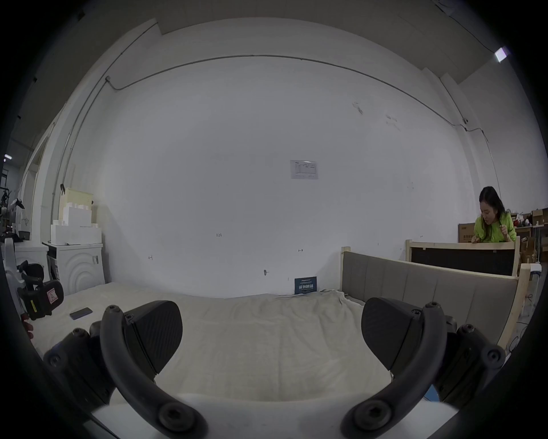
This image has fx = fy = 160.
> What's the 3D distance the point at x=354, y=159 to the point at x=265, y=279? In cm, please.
Looks like 129.3 cm.
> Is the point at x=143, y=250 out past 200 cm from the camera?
No.
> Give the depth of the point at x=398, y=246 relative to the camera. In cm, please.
129.5 cm, roughly.
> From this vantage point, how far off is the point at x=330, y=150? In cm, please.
About 130.5 cm.
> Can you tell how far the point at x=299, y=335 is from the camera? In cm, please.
Looks like 58.5 cm.
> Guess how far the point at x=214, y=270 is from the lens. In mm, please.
Somewhere near 1138 mm.
